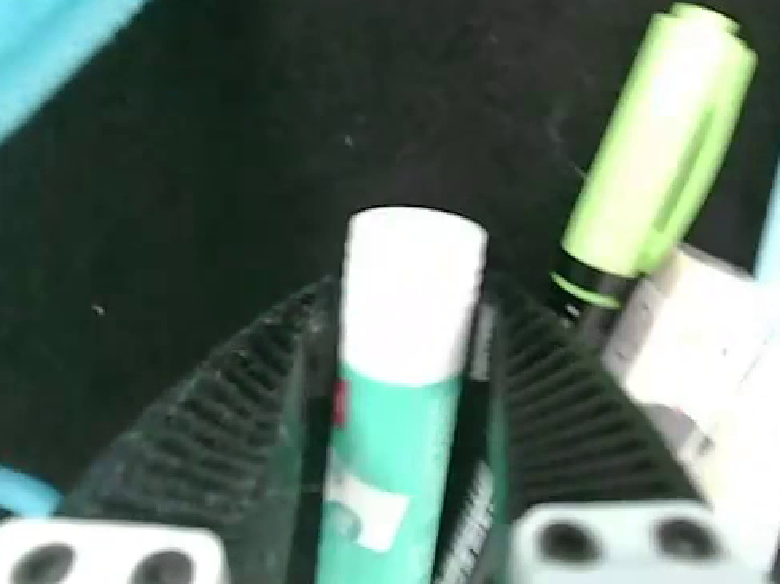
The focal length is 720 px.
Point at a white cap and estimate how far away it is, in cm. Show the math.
Pixel: (413, 258)
Edges: (399, 384), (420, 209)
Span in the image = √((420 − 399)² + (384 − 209)²) = 176 px
Physical span ≈ 2.9 cm
Depth = focal length × physical span ÷ span in the image = 720 × 2.9 ÷ 176 = 11.9 cm
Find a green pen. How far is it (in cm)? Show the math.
Pixel: (664, 145)
Edges: (596, 311), (718, 12)
Span in the image = √((718 − 596)² + (311 − 12)²) = 323 px
Physical span ≈ 5.0 cm
Depth = focal length × physical span ÷ span in the image = 720 × 5.0 ÷ 323 = 11.1 cm
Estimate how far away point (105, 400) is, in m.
0.136
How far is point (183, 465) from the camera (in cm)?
9.2
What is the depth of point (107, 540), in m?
0.077
